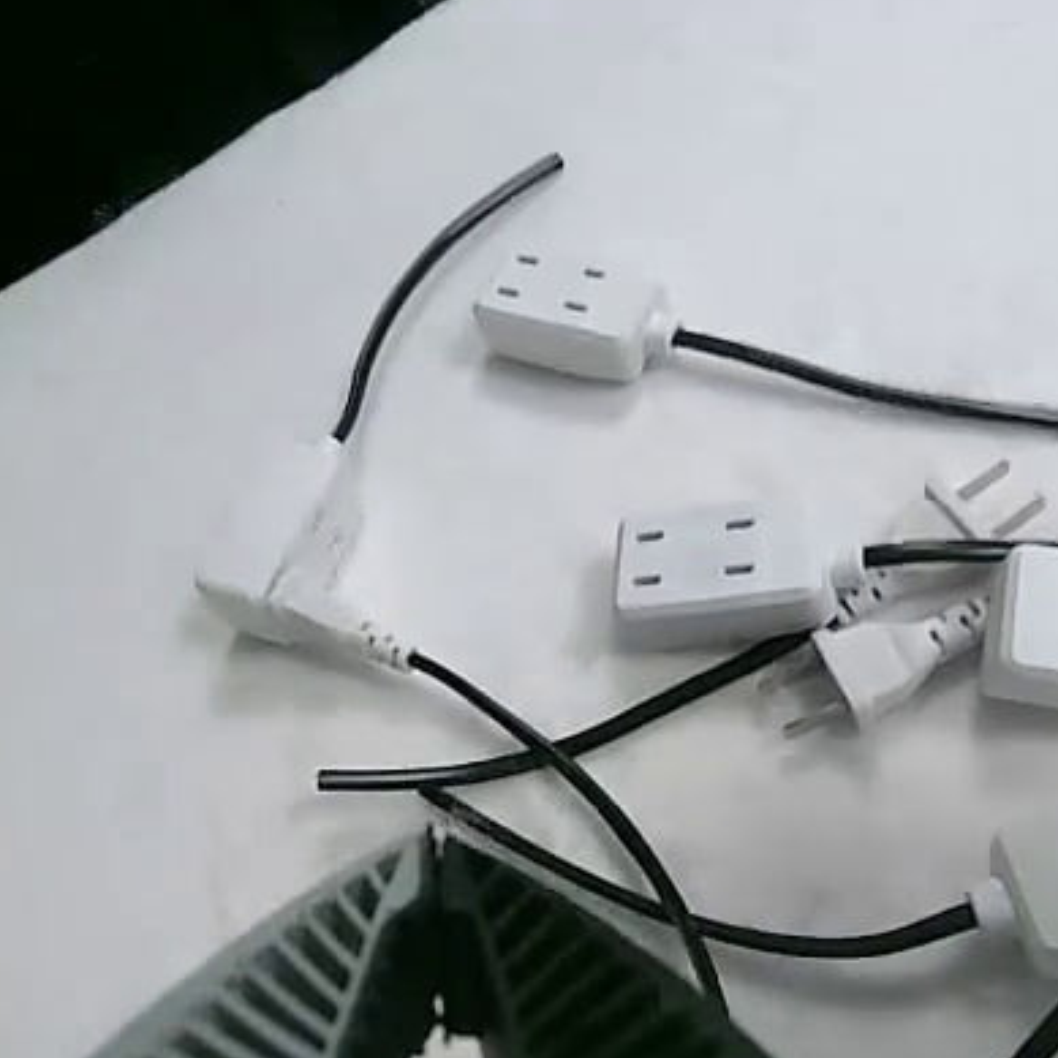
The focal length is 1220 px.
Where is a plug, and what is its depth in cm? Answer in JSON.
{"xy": [719, 575], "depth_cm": 27.9}
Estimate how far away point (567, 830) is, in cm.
28.5
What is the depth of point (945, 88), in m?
0.360
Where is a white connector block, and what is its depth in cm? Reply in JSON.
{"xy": [569, 316], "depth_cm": 33.1}
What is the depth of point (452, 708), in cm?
30.9
